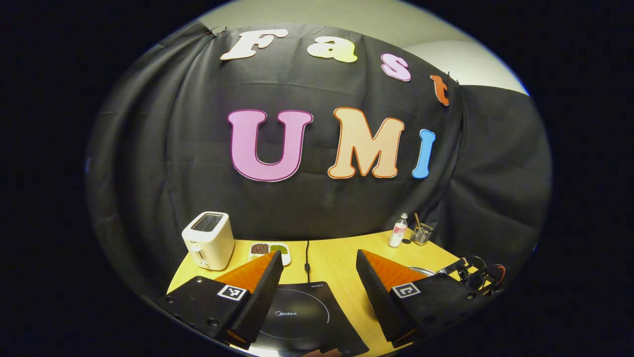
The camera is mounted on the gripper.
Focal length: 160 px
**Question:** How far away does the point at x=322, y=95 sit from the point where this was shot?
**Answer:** 510 mm, roughly.

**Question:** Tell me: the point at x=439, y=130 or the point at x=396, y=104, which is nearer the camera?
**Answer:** It looks like the point at x=396, y=104 is nearer.

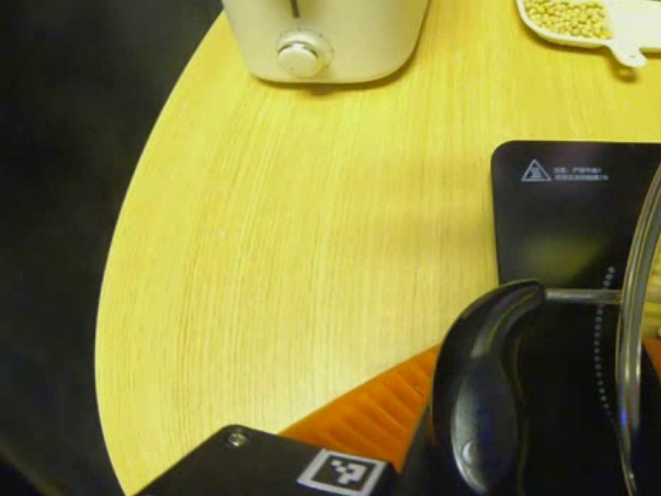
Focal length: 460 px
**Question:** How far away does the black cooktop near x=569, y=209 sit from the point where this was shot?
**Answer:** 181 mm, roughly.

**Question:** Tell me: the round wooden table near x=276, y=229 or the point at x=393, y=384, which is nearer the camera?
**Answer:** It looks like the point at x=393, y=384 is nearer.

